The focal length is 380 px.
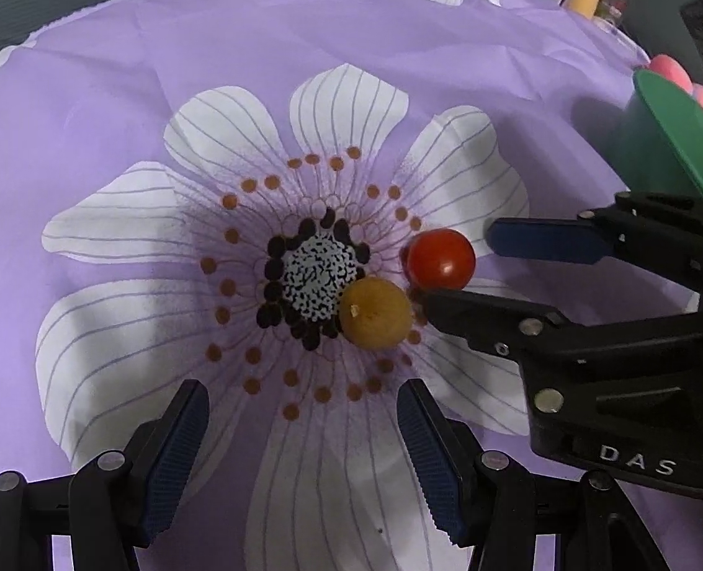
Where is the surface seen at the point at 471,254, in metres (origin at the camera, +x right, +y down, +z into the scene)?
(0.050, -0.013, 0.152)

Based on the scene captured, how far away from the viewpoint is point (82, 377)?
0.094 metres

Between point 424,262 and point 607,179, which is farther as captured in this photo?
point 607,179

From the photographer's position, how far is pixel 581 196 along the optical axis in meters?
0.179

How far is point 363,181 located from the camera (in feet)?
0.498

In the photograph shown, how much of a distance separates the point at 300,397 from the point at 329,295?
3.9 centimetres

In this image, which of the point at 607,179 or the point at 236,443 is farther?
the point at 607,179

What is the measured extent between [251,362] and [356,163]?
3.47 inches

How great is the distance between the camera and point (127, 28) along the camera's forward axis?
22.3cm

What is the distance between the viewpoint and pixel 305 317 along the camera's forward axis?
140 mm

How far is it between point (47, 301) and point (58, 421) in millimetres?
42

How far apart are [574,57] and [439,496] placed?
40.5 centimetres

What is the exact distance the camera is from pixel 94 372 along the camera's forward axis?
0.320 feet

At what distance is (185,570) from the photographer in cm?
7.9

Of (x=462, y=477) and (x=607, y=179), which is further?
(x=607, y=179)

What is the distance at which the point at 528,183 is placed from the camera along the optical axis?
180 mm

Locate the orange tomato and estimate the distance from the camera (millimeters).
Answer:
[375,313], 132 millimeters

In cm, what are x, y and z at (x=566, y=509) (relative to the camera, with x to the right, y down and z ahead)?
(4.9, 4.9, 6.4)
